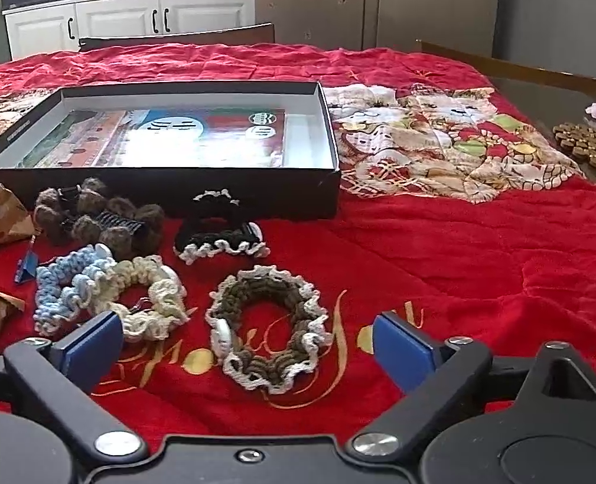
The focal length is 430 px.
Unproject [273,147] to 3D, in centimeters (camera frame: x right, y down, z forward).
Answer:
(-2.2, -8.8, 40.3)

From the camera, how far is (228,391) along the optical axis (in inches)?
7.97

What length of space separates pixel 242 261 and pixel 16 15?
89.14 inches

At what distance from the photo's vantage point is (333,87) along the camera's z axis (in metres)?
0.569

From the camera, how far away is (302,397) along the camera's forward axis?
0.666ft

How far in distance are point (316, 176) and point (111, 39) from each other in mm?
821

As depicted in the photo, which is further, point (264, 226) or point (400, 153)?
point (400, 153)

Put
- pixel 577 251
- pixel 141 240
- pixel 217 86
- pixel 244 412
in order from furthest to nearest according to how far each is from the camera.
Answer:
pixel 217 86, pixel 577 251, pixel 141 240, pixel 244 412

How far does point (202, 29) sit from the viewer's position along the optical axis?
1.763m

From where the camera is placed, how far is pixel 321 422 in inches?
7.61

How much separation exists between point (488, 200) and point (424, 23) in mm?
1319

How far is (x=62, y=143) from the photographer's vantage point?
40.5cm

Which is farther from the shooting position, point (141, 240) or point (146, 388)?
point (141, 240)

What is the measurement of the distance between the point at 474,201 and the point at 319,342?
213 millimetres

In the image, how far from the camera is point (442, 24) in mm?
1402

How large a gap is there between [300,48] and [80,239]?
601 mm

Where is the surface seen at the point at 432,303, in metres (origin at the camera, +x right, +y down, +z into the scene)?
(0.082, 0.038, 0.258)

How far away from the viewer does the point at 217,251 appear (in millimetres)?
253

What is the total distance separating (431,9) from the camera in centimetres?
137.5

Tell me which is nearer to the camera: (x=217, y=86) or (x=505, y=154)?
(x=505, y=154)

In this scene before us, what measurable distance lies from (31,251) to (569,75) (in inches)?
40.78

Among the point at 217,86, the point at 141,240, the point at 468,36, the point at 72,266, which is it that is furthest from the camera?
the point at 468,36

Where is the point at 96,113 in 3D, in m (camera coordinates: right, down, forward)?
(-0.235, -0.150, 0.464)
